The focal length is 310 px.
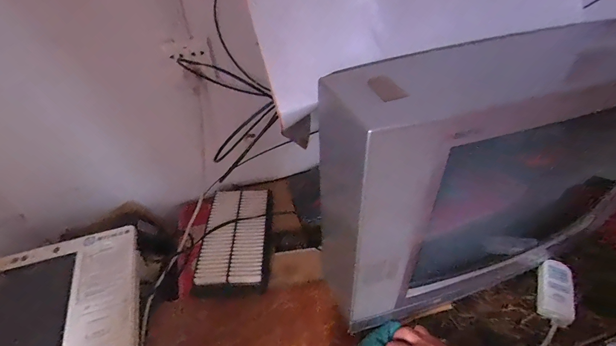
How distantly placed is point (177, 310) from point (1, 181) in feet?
1.615

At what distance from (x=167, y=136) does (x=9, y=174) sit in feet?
1.126

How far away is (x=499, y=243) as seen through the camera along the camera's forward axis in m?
0.656

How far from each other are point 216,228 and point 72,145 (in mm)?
365

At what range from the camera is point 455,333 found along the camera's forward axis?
61.4 centimetres

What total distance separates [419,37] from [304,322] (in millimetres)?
555

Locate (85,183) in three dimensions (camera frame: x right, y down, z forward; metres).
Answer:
(-0.544, 0.025, 0.762)

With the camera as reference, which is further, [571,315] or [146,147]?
[146,147]

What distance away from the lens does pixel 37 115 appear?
627mm

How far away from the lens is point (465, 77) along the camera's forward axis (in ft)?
1.484

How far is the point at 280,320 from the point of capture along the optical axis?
2.046ft

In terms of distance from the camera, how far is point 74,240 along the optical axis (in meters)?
0.650

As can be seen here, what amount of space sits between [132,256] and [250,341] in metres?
0.292

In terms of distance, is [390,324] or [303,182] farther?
[303,182]

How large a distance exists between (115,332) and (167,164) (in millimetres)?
378

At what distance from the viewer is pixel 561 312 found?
58.6 centimetres

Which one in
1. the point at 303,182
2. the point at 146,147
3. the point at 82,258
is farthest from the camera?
the point at 303,182

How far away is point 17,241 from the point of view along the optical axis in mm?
760

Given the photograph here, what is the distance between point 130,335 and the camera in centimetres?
54.7

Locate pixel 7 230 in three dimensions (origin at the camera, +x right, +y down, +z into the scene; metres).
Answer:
(-0.714, 0.137, 0.738)

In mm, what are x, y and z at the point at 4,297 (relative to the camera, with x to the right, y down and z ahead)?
(-570, 234, 582)

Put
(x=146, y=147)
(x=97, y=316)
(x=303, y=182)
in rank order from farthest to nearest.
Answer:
(x=303, y=182), (x=146, y=147), (x=97, y=316)

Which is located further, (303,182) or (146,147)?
(303,182)
